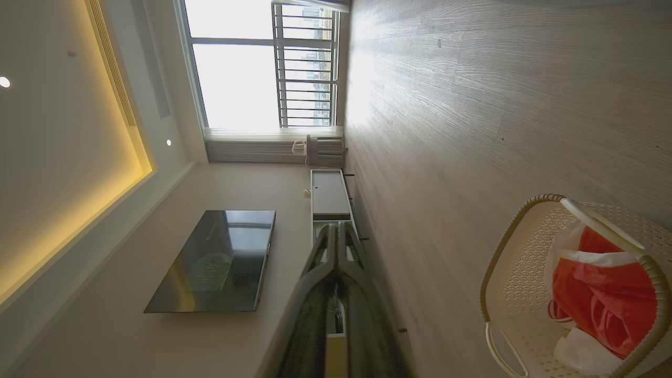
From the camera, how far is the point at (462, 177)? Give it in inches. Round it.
The z-distance from the camera to the point at (462, 177) is 33 in.
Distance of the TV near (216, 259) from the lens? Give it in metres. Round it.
In camera coordinates, the TV near (216, 259) has a depth of 2.07 m.
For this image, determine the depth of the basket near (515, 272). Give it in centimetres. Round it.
The camera sees the basket near (515, 272) at a depth of 47 cm.
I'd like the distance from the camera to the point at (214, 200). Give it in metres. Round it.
The z-distance from the camera to the point at (214, 200) is 2.95 m.
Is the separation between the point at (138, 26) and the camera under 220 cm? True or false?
False.
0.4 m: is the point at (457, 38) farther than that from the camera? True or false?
True.
